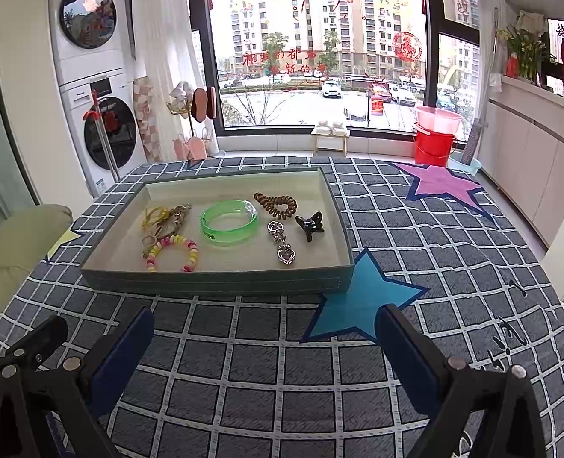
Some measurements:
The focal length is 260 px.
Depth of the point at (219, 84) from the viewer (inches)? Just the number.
73.2
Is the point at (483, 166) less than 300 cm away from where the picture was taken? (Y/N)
Y
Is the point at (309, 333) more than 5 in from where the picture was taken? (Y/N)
Y
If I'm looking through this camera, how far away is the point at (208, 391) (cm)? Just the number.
16.5
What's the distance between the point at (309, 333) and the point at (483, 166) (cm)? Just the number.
219.5
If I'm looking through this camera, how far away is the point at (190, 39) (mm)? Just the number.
1511
